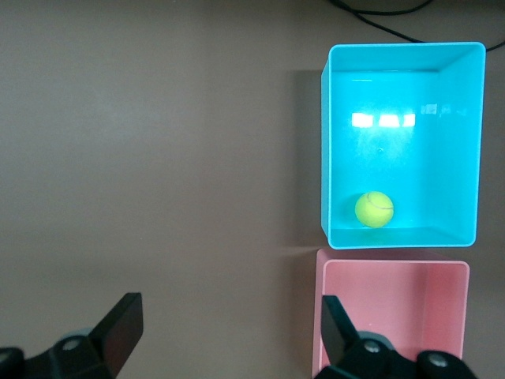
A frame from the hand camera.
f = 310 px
Prompt: Is the tennis ball leftward or rightward of the gripper?
Response: right

Prompt: How much reach is still needed along the approach axis to get level with the tennis ball?
Response: 14.4 inches

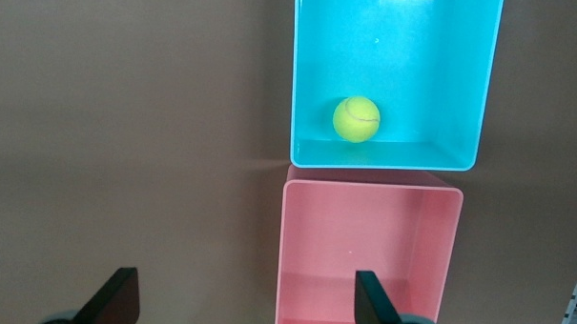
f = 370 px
Prompt: Is the tennis ball leftward or rightward of the gripper?
Response: right

Prompt: How much reach is still needed along the approach axis to get level with the tennis ball?
Response: 13.4 inches

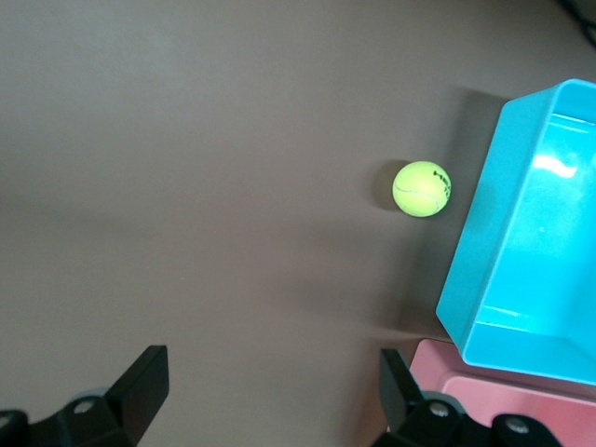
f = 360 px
Prompt: Is the tennis ball leftward or rightward of the gripper?
Response: right

Prompt: How much reach is still needed along the approach axis to get level with the tennis ball?
Response: 9.8 inches

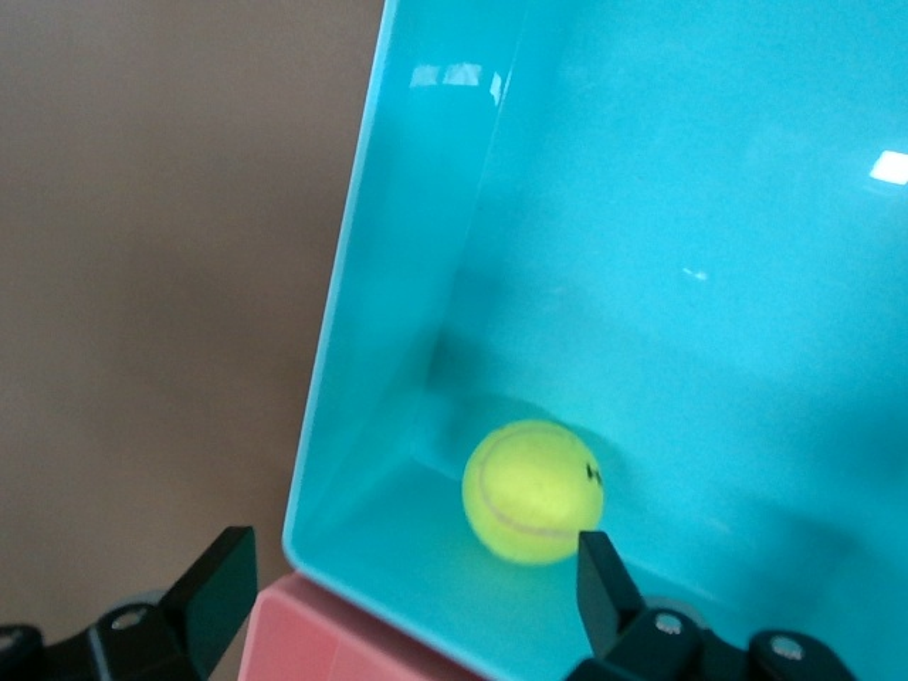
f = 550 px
Prompt: Is the tennis ball leftward or rightward of the gripper?
Response: right

Prompt: How much reach is still needed along the approach axis to get level with the tennis ball?
Response: 2.3 inches

